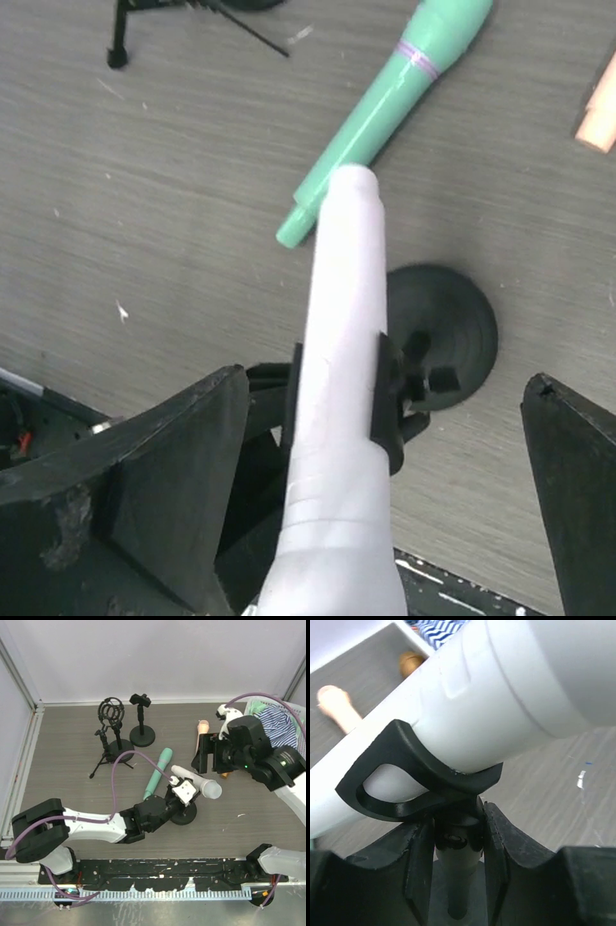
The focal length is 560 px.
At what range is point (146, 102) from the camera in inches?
20.62

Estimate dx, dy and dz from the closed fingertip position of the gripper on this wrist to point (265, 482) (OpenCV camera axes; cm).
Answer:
(-3.8, 5.9, 10.7)

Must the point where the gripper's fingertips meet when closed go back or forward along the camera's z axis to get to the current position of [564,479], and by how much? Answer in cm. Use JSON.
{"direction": "back", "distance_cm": 4.1}

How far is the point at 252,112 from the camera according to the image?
47.9 cm

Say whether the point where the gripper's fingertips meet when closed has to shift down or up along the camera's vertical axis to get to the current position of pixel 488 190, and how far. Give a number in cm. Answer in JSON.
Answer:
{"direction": "up", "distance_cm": 10.7}

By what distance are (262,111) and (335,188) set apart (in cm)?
24.4

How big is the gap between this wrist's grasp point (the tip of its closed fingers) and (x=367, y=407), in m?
0.04

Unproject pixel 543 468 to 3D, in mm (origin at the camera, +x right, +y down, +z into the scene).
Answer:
(54, 37, 121)

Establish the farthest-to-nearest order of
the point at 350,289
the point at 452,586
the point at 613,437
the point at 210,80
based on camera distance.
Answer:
the point at 210,80, the point at 452,586, the point at 350,289, the point at 613,437

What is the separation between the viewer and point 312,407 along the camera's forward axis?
0.617 feet

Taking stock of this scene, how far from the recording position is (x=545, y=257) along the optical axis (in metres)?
0.38

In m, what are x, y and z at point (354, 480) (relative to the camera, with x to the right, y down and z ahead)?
(0.015, 0.053, 0.170)

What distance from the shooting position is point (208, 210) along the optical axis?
0.50 m

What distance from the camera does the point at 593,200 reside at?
0.37 meters

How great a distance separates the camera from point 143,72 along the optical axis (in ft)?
1.72

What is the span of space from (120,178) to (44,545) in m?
0.51

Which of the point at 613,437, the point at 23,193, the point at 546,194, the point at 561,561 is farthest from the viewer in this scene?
the point at 23,193

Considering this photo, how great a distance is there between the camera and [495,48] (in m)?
0.39

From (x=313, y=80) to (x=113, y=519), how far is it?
428 millimetres

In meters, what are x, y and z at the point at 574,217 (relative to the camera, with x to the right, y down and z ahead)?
(0.189, -0.065, 0.372)

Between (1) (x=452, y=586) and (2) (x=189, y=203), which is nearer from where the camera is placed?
(1) (x=452, y=586)

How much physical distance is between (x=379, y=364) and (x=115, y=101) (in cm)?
44.4

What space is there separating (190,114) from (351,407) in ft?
1.29

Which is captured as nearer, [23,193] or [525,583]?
[525,583]

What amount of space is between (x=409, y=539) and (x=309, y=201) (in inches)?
10.90

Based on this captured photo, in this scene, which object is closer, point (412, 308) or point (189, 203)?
point (412, 308)

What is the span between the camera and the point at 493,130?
1.292 feet
